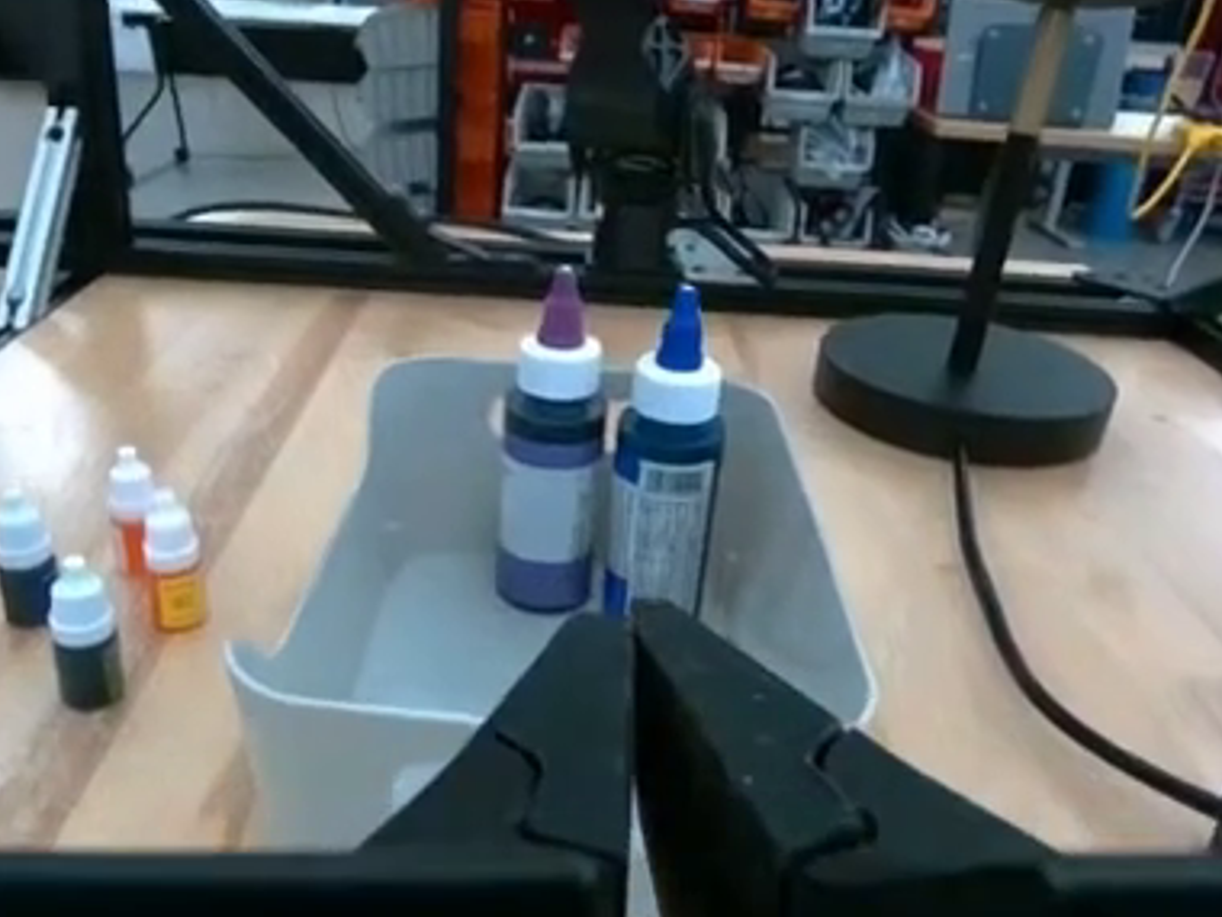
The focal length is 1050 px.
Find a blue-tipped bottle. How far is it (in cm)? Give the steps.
Position in the image: (667, 439)
Opposite edges: (615, 447), (721, 455)
Span in the image = √((721 − 615)² + (455 − 447)²) = 106 px
Physical span ≈ 3.3 cm
Distance from the camera = focal length × physical span / span in the image = 1050 × 3.3 / 106 = 32.7 cm
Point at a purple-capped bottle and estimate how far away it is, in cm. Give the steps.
Position in the image: (554, 426)
Opposite edges: (545, 610), (561, 269)
Span in the image = √((561 − 545)² + (610 − 269)²) = 341 px
Physical span ≈ 11.7 cm
Distance from the camera = focal length × physical span / span in the image = 1050 × 11.7 / 341 = 36.0 cm
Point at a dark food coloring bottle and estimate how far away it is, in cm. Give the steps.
Position in the image: (82, 612)
Opposite edges: (73, 557), (95, 710)
Span in the image = √((95 − 73)² + (710 − 557)²) = 155 px
Physical span ≈ 4.8 cm
Distance from the camera = focal length × physical span / span in the image = 1050 × 4.8 / 155 = 32.5 cm
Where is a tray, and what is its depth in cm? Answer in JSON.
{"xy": [403, 657], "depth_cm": 34.3}
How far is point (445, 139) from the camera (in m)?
2.478
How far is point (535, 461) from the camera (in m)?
0.338
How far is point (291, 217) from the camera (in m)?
0.824
